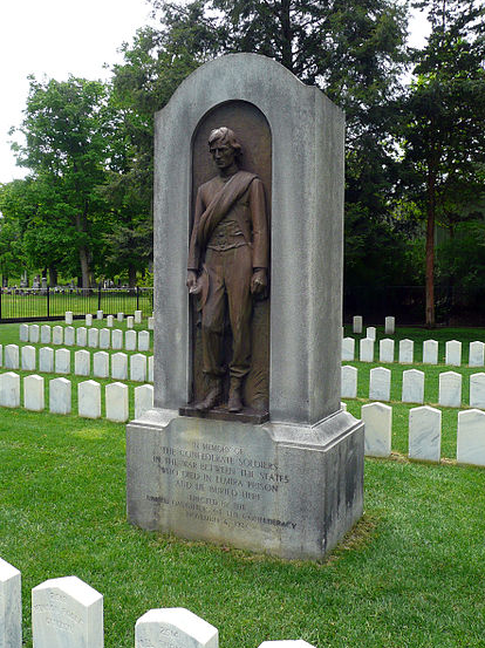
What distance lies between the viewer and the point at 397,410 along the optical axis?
31.4ft

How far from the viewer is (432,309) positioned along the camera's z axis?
23.6m

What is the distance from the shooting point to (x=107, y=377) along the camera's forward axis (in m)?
12.3

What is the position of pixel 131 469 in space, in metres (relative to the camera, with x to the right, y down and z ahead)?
(-0.94, 1.23, 5.00)

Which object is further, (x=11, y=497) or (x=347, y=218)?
(x=347, y=218)

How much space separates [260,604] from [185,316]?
2.29m

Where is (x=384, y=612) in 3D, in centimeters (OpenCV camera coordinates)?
(87, 177, 360)

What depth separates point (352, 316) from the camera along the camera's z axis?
26.1 meters

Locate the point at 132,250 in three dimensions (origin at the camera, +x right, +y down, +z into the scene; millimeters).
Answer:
(-5142, -3464, 27717)

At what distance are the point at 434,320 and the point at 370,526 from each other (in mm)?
20160

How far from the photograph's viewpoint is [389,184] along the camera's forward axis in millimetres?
20311

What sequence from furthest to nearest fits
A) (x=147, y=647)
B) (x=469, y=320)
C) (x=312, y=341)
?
(x=469, y=320), (x=312, y=341), (x=147, y=647)

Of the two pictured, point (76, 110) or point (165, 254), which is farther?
point (76, 110)

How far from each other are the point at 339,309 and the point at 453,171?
64.8 feet

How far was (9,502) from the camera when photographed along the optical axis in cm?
545

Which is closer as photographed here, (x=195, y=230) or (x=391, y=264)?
(x=195, y=230)

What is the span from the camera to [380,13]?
20.2 metres

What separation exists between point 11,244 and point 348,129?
3475 centimetres

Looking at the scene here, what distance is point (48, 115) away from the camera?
38114 millimetres

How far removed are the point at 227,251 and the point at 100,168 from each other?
3748 centimetres

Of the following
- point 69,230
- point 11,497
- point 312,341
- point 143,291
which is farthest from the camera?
point 69,230

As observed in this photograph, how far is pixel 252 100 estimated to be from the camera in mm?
4563

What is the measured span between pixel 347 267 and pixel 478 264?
5.47m
